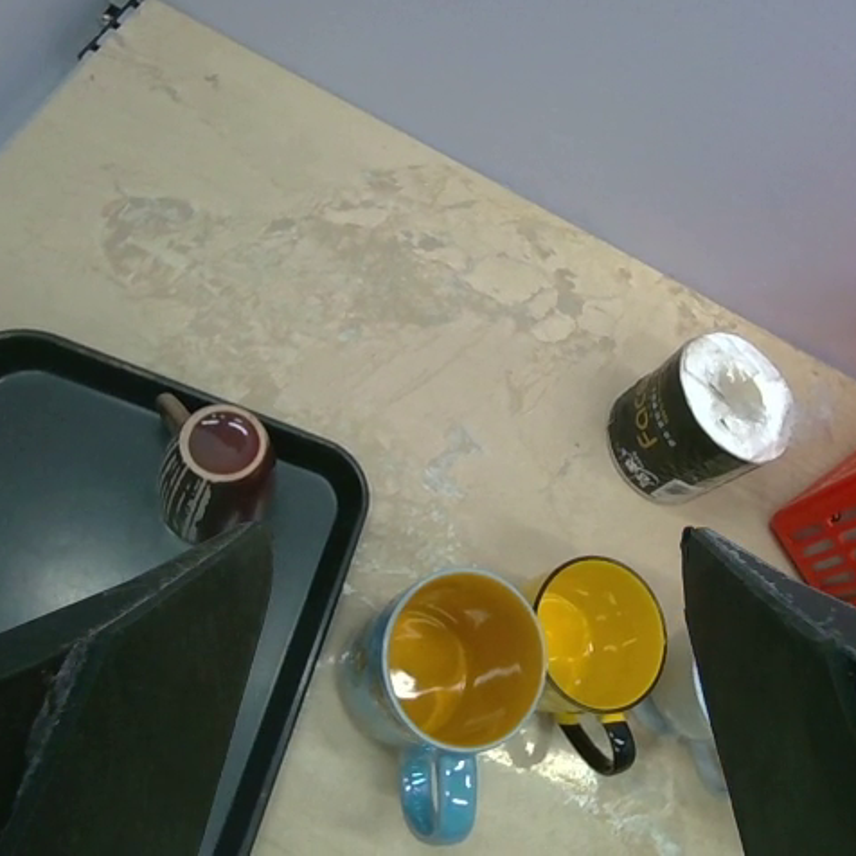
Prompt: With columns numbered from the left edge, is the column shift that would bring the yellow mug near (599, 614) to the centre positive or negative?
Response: negative

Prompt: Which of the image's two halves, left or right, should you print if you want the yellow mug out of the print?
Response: left

